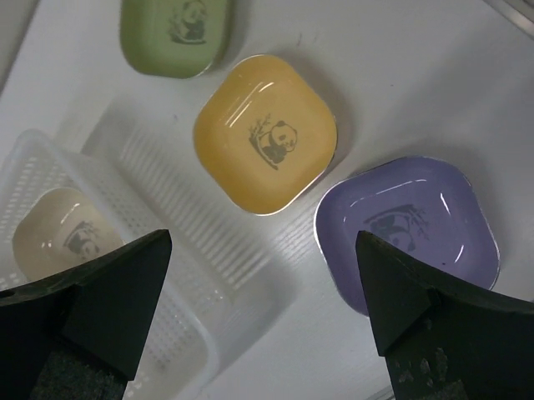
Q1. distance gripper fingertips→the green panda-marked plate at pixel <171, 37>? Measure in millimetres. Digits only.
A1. 350

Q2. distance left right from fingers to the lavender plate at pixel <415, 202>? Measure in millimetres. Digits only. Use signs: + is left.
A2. -143

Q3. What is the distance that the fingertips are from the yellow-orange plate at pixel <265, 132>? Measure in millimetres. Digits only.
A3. 236

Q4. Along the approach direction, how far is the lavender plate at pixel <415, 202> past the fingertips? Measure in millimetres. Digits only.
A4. 121

